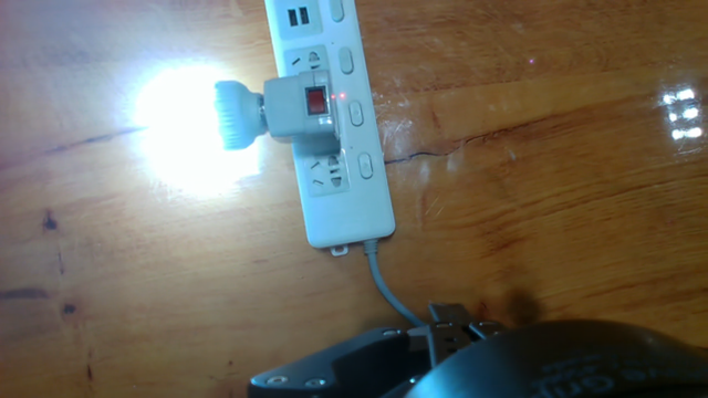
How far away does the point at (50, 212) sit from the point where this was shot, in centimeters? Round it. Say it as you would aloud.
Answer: forty-three centimetres
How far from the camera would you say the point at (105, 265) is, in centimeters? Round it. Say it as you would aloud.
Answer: forty-two centimetres
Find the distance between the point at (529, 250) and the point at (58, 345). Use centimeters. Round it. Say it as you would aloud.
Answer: forty centimetres
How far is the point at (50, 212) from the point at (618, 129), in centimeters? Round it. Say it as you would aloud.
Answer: forty-nine centimetres
